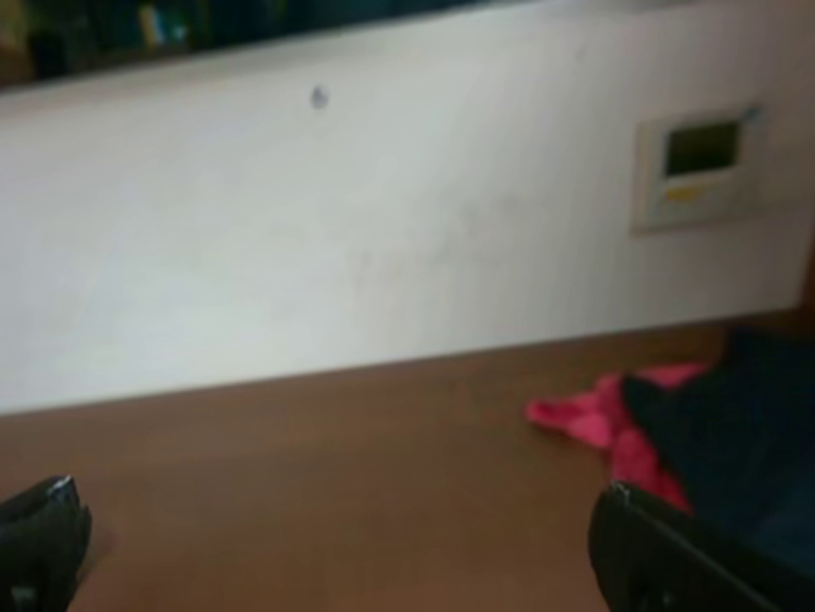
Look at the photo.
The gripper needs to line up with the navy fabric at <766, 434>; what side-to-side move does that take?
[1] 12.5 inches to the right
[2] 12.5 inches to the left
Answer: [1] 12.5 inches to the right
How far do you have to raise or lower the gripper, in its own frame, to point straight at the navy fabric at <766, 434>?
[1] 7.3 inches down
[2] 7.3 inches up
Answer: [1] 7.3 inches down
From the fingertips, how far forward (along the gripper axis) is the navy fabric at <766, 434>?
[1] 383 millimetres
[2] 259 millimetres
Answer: [2] 259 millimetres
